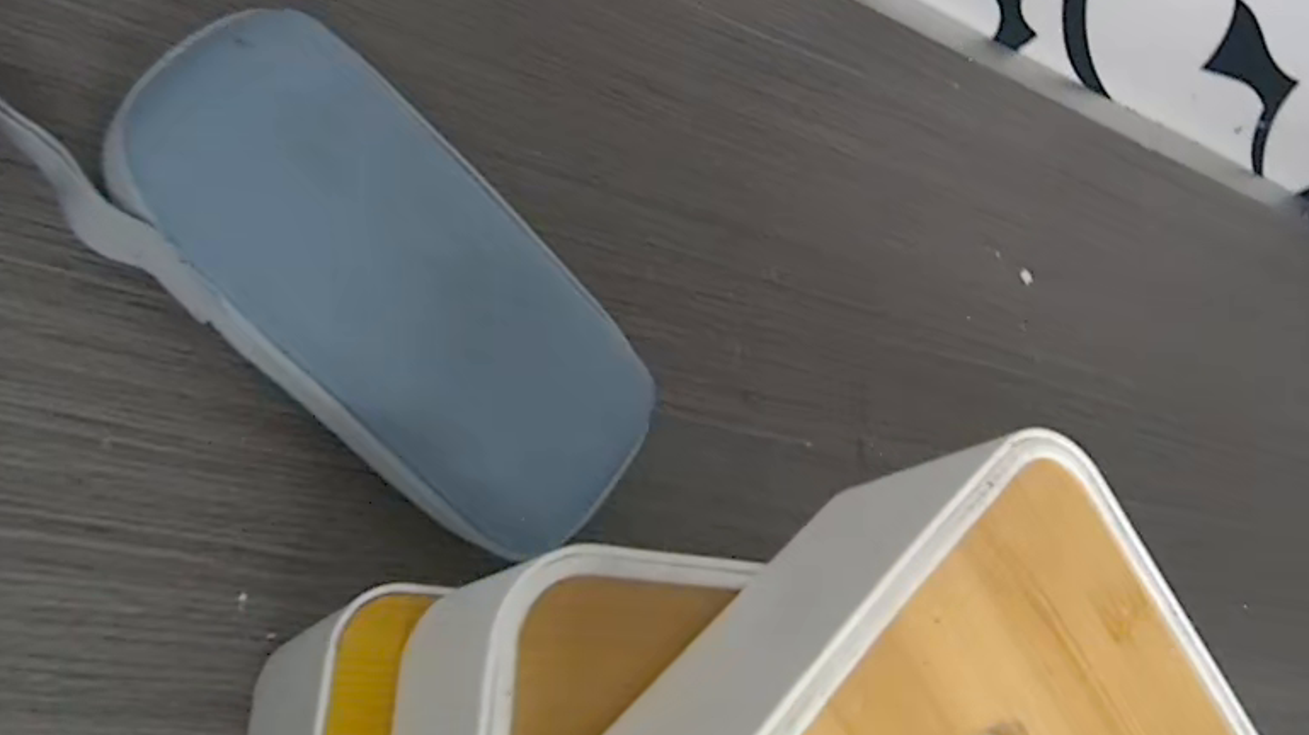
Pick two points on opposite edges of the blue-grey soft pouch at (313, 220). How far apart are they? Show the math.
Physical size ~ 17.4 cm
Endpoints: (138, 82), (625, 465)
Apparent size = sqrt((625 - 138)**2 + (465 - 82)**2) = 620 px
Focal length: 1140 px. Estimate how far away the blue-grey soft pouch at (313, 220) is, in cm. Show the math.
Depth = focal length * physical size / apparent size = 1140 * 17.4 / 620 = 32.0 cm
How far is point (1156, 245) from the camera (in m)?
0.646
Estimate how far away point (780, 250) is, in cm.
48.1
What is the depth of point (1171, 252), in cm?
65.6
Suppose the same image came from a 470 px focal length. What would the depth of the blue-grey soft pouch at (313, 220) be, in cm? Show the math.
Depth = focal length * physical size / apparent size = 470 * 17.4 / 620 = 13.2 cm
